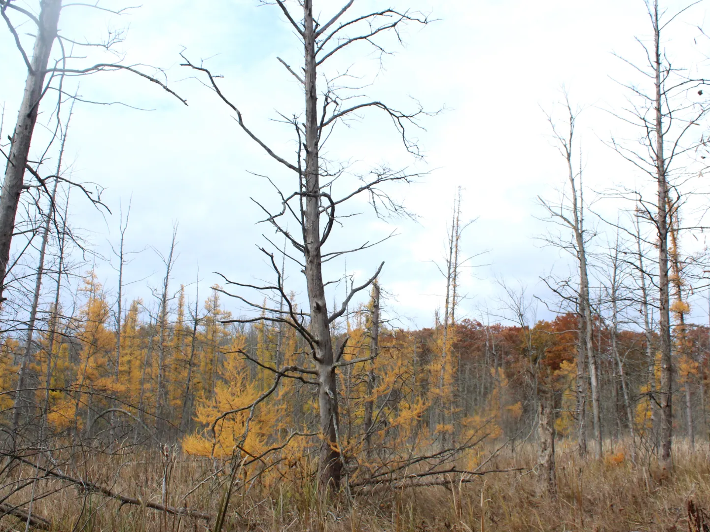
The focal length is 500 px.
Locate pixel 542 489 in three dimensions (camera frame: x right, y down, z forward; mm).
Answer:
(2135, 2548, 5658)

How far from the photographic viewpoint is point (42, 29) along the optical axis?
14.7 ft

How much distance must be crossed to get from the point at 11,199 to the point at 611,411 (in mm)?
29949

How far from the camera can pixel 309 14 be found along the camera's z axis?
19.7 ft

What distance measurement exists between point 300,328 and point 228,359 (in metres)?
14.1

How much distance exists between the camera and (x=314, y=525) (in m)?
4.29

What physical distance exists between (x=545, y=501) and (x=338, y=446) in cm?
233

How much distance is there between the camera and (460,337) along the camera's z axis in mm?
28589

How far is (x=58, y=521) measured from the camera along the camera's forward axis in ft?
12.6

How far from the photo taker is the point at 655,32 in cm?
917

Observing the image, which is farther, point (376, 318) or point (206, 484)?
point (376, 318)

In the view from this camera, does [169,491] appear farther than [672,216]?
No

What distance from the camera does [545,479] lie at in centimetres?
573

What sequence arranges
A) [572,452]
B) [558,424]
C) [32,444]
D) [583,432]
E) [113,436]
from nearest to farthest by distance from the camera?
[32,444] → [113,436] → [572,452] → [583,432] → [558,424]

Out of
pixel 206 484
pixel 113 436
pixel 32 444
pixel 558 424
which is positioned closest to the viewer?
pixel 32 444

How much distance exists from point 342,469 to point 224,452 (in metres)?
6.10

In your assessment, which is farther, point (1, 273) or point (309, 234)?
point (309, 234)

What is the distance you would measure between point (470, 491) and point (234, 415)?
7928 millimetres

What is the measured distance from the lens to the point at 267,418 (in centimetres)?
1223

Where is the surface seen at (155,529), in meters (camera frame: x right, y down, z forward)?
(-1.53, 2.04, 3.93)

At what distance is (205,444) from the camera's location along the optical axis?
11.7 meters

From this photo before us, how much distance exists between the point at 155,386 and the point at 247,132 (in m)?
30.1

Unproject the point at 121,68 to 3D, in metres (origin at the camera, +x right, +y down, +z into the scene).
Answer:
(-2.17, -1.84, 4.75)
